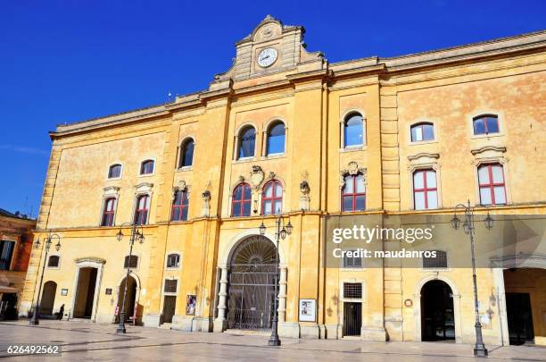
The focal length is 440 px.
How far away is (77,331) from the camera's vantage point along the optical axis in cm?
2167

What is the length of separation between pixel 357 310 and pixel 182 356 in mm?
11575

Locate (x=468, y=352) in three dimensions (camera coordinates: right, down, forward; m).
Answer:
(7.43, 6.50, 16.72)

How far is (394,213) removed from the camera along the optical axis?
2261cm

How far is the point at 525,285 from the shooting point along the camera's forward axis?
22.0 metres

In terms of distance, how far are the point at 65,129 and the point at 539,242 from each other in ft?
112

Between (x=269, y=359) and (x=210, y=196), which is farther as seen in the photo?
(x=210, y=196)

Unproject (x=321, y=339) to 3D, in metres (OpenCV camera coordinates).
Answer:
(2.34, 7.60, 21.19)

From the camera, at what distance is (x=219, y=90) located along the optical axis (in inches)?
1117

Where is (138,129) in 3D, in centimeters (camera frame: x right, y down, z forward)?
(-985, -380, 3231)

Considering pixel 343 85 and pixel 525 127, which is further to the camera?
pixel 343 85

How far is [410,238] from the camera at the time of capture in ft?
72.2

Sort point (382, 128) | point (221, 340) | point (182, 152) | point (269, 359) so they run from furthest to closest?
point (182, 152)
point (382, 128)
point (221, 340)
point (269, 359)

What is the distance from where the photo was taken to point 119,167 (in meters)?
32.2

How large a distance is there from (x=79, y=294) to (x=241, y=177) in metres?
14.5

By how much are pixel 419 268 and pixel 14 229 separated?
3289 centimetres

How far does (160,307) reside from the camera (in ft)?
86.0

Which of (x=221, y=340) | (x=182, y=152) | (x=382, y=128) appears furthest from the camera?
(x=182, y=152)

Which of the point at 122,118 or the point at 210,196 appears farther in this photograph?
the point at 122,118

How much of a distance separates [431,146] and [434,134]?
0.70 meters

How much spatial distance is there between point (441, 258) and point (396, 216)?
295cm

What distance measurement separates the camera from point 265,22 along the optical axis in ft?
96.1

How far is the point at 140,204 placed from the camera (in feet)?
99.4
